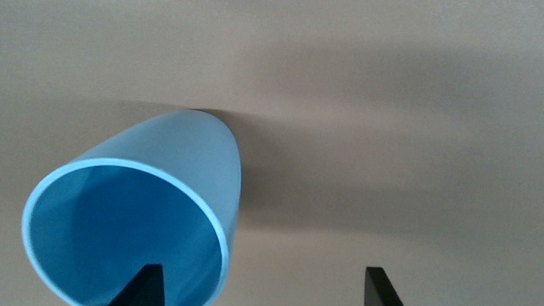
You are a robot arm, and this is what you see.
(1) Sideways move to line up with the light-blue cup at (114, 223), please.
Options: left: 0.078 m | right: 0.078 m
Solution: left: 0.078 m
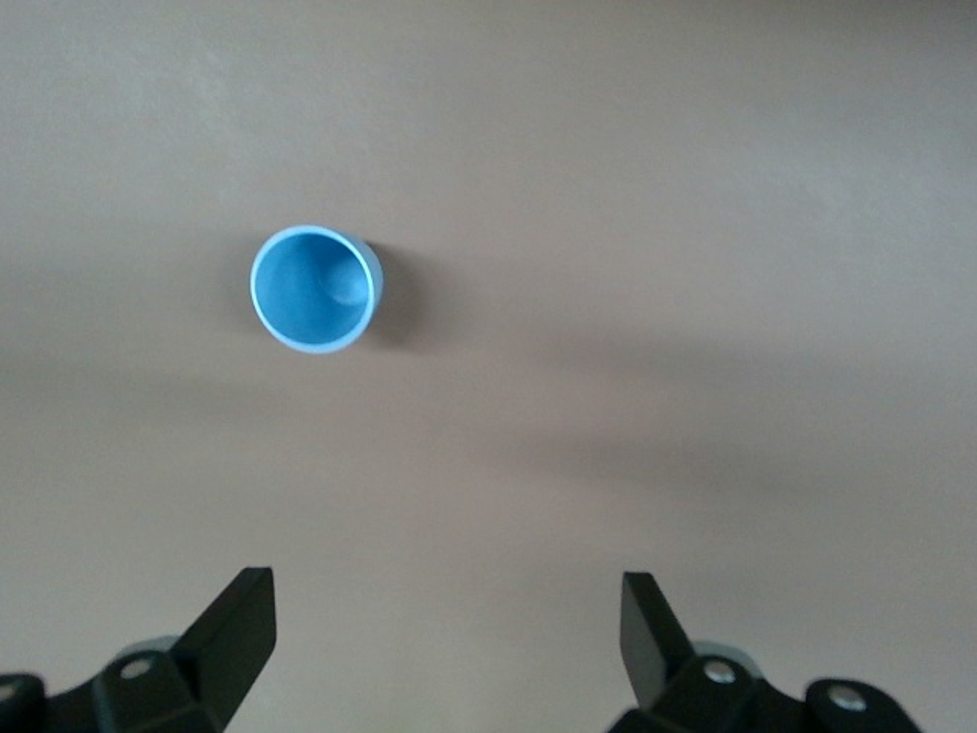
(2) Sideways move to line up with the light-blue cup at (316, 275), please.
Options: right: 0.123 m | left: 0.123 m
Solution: left: 0.123 m
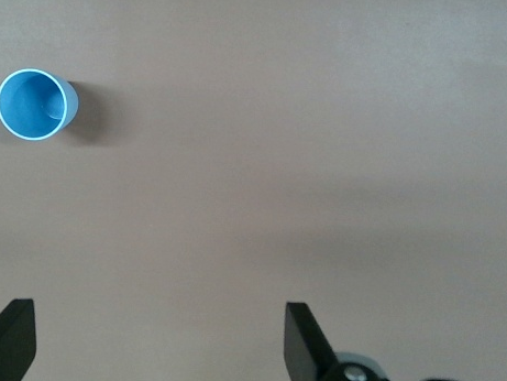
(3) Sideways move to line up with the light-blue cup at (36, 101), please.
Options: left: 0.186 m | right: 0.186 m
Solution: left: 0.186 m
